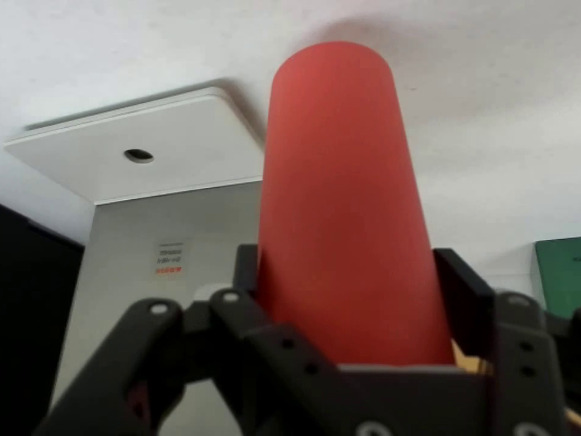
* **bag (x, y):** Not in this picture.
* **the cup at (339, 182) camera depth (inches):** 6.2
